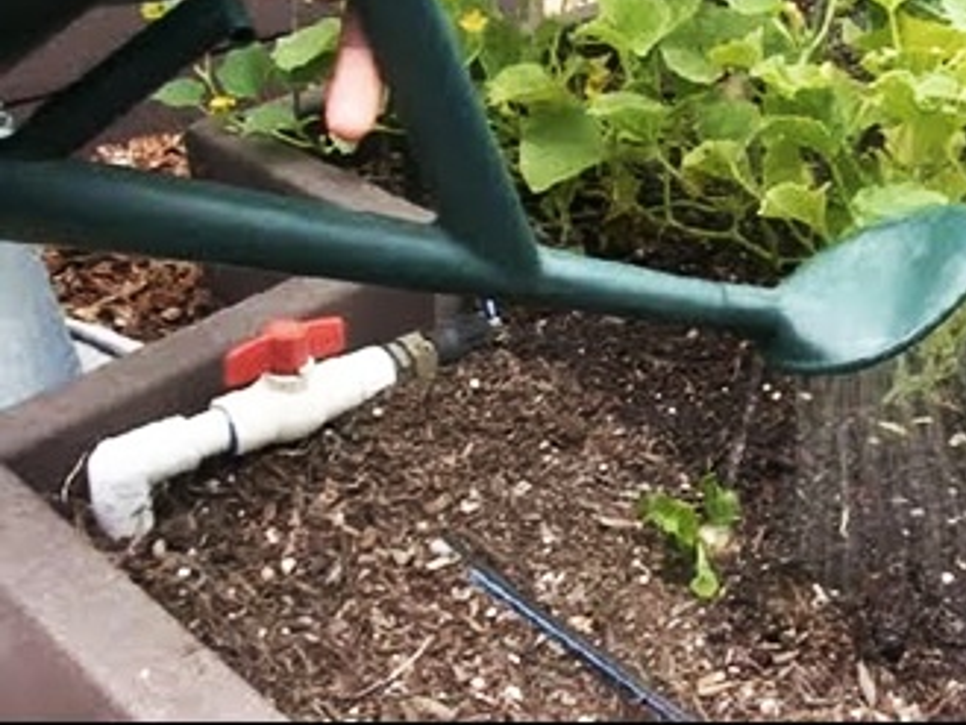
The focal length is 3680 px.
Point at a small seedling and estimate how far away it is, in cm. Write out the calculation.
Position in the image: (697, 529)
Endpoints: (703, 479), (714, 597)
Size in pixels = sqrt((714 - 703)^2 + (597 - 479)^2) = 119 px
True size: about 6.0 cm
Distance from the camera = focal length * true size / size in pixels = 3680 * 6.0 / 119 = 185.5 cm
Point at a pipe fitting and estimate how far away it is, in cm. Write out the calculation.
Position in the image: (245, 421)
Endpoints: (89, 491), (424, 336)
Size in pixels = sqrt((424 - 89)^2 + (491 - 336)^2) = 369 px
True size: about 19.1 cm
Distance from the camera = focal length * true size / size in pixels = 3680 * 19.1 / 369 = 190.5 cm
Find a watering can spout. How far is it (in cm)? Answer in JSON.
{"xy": [811, 300], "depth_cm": 175.1}
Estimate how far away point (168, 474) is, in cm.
186.8
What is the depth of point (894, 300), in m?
1.74
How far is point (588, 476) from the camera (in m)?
1.94
